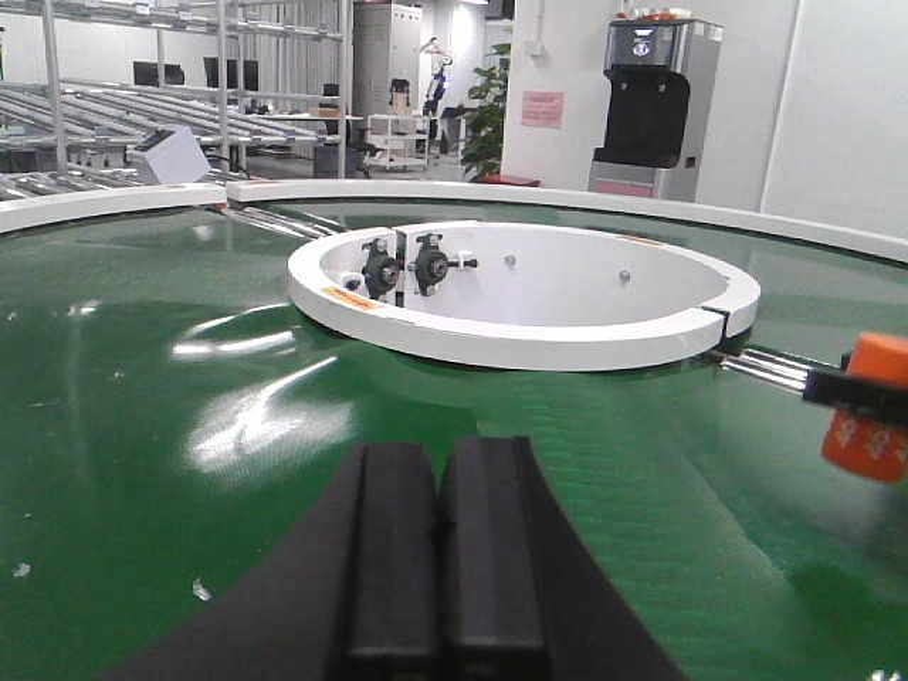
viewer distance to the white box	171 cm
